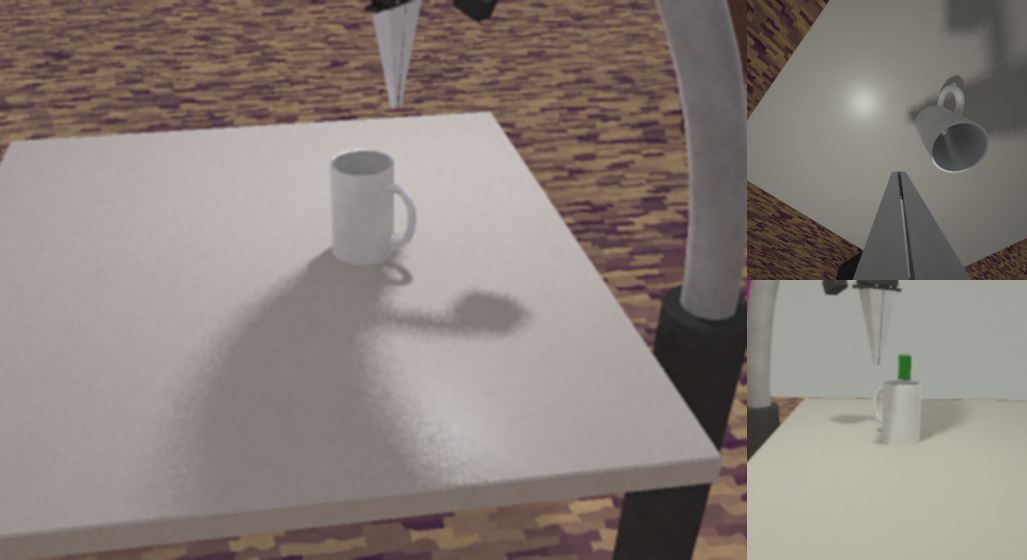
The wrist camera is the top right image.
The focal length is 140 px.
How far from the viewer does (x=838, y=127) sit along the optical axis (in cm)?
27.6

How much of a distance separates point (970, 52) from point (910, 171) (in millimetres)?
244

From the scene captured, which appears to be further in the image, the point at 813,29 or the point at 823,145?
the point at 823,145

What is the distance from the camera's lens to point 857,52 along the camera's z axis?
226 mm

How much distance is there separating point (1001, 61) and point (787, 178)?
0.48 meters

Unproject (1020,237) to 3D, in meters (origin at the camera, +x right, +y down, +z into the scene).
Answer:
(0.384, 0.280, 0.403)

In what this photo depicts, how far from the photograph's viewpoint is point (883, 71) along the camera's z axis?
0.778ft

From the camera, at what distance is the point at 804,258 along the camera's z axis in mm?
1836

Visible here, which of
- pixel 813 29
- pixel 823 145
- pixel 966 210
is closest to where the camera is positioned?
pixel 813 29

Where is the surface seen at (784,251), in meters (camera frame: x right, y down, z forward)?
(-1.287, 1.393, 1.778)

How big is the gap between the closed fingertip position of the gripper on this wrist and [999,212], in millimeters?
395

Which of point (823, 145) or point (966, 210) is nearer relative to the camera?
point (823, 145)

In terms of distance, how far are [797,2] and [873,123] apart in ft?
3.61

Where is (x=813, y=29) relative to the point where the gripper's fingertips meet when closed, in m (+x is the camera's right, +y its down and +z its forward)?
(-0.123, -0.202, 0.076)

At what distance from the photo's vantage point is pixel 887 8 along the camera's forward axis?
0.672 feet

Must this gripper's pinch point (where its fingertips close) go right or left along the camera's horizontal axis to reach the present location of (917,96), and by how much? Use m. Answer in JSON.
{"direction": "right", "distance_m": 0.043}

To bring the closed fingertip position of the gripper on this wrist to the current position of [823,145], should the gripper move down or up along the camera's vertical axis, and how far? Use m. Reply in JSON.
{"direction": "up", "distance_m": 0.022}

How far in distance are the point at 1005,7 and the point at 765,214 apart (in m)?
2.23

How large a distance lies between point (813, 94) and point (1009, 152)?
1.343 ft

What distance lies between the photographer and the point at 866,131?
0.914 ft

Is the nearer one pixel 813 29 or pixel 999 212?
pixel 813 29

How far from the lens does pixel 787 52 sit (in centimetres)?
94.4

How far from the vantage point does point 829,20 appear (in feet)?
0.69

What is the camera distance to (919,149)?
294 mm

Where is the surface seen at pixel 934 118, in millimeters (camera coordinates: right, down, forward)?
(66, -30, 196)

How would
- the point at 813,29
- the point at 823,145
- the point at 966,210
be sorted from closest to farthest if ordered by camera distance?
the point at 813,29 → the point at 823,145 → the point at 966,210

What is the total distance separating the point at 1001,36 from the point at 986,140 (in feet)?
0.59
